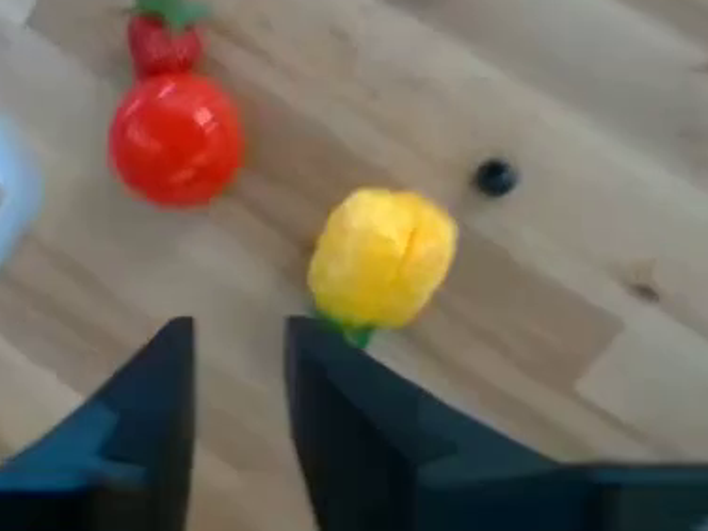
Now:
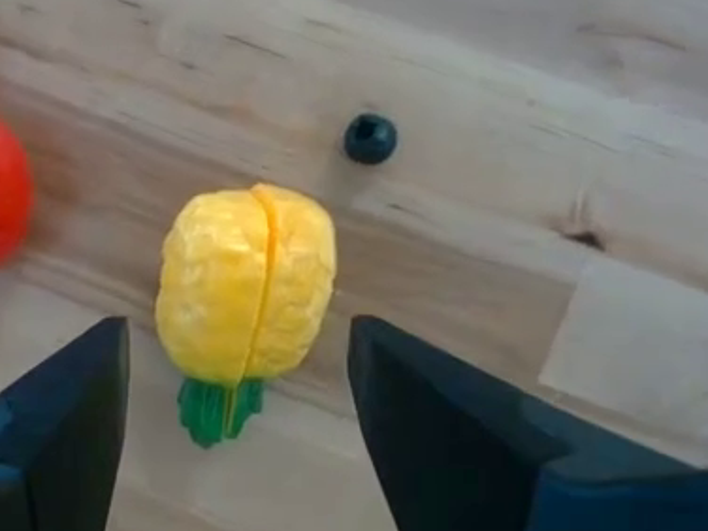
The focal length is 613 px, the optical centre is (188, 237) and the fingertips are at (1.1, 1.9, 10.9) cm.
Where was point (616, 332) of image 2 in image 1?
[646, 366]
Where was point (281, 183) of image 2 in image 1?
[422, 194]
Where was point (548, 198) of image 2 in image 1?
[621, 254]
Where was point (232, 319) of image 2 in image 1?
[372, 280]
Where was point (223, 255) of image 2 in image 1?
[377, 235]
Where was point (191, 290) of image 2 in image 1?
[347, 254]
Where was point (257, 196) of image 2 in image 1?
[408, 200]
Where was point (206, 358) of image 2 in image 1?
[344, 302]
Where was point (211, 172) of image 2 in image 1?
[369, 172]
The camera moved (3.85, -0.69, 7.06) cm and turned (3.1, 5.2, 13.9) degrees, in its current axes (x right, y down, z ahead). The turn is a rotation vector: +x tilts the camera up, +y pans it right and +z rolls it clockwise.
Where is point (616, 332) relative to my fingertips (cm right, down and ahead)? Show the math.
Same point in image 1: (646, 366)
Lens distortion: small
Corrected for the turn = (646, 366) rotated by (-3.1, -5.2, -13.9) degrees = (588, 290)
Parallax in y = 290 − 332 = -42 px
Pixels from centre = 290 − 237 = 53 px
Depth = (focal length × move down − pixels from centre × move ahead) ÷ parallax = (613 × (-0.69) − 53 × 7.06) ÷ (-42) = (-422.97 − 374.18) ÷ (-42) = -797.15 ÷ (-42) = 19.0 cm
Right of the camera = (x − centre x) × depth ÷ focal length = (616 − 188) × 19.0 ÷ 613 = 13.3 cm
Down from the camera = (y − centre y) × depth ÷ focal length = (332 − 237) × 19.0 ÷ 613 = 2.9 cm
Offset = (right, down, depth) − fingertips = (13.3, 2.9, 19.0) − (1.1, 1.9, 10.9) = (12.2, 1.0, 8.1) cm
Between the fingers? no
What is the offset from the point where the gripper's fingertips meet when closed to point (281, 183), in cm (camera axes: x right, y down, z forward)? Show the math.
Same point in image 1: (422, 194)
Lens distortion: small
Corrected for the turn = (422, 194) rotated by (-3.1, -5.2, -13.9) degrees = (347, 181)
Parallax in x = 347 − 281 = 66 px
Pixels from centre = 347 − 188 = 159 px
Depth = (focal length × move right − pixels from centre × move ahead) ÷ parallax = (613 × 3.85 − 159 × 7.06) ÷ 66 = (2360.05 − 1122.54) ÷ 66 = 1237.51 ÷ 66 = 18.8 cm
Right of the camera = (x − centre x) × depth ÷ focal length = (281 − 188) × 18.8 ÷ 613 = 2.9 cm
Down from the camera = (y − centre y) × depth ÷ focal length = (183 − 237) × 18.8 ÷ 613 = -1.7 cm
Offset = (right, down, depth) − fingertips = (2.9, -1.7, 18.8) − (1.1, 1.9, 10.9) = (1.8, -3.6, 7.9) cm
Between the fingers? no
